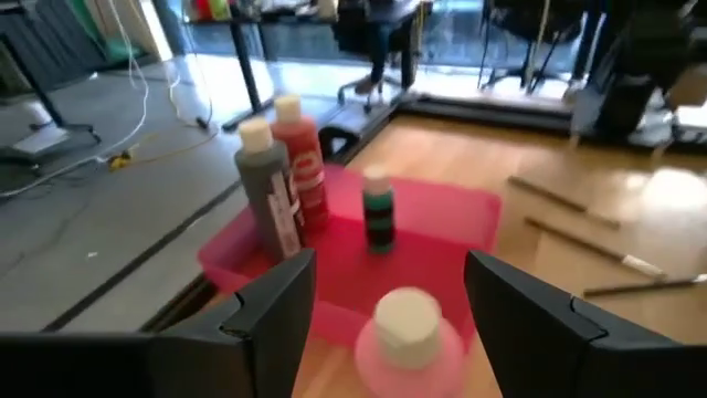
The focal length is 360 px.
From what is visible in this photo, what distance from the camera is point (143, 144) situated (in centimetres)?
270.0

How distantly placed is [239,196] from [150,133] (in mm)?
1383

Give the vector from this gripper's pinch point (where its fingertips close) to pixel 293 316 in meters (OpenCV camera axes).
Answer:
(-0.025, 0.007, -0.027)

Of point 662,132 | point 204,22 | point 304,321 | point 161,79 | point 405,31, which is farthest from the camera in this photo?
point 161,79

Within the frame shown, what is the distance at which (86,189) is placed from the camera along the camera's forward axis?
2.242m

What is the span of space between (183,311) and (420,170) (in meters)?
0.359

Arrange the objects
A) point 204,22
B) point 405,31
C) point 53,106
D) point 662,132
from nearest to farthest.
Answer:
point 662,132, point 405,31, point 204,22, point 53,106

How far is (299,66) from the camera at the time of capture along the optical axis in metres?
3.961

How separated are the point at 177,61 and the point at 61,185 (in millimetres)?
2831

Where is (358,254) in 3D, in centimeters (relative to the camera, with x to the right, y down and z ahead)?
(0.2, 6.0, 40.9)

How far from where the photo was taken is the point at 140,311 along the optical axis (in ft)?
4.707

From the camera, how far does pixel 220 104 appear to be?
10.610ft

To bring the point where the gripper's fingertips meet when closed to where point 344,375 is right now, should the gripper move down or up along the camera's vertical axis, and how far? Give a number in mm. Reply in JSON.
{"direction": "down", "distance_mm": 125}

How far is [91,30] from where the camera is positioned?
14.243 ft

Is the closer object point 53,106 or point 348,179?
point 348,179

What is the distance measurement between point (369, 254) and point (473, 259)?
311 mm

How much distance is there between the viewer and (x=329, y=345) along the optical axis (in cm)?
32.1

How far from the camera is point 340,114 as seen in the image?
285.3cm

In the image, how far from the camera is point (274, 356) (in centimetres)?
7.1

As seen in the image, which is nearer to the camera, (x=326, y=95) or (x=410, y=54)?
(x=410, y=54)

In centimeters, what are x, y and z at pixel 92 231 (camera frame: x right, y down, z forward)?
(-141.3, 15.5, 189.0)

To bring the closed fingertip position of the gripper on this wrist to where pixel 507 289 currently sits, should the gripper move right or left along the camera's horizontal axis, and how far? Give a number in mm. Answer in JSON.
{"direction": "right", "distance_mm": 24}

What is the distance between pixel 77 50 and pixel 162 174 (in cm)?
317.3

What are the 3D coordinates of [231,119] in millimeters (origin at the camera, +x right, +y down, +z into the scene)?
(-1030, -677, 2928)

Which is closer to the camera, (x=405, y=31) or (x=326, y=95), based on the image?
(x=405, y=31)

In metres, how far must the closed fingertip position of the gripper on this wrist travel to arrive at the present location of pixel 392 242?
0.296

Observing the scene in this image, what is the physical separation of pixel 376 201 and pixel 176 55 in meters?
5.363
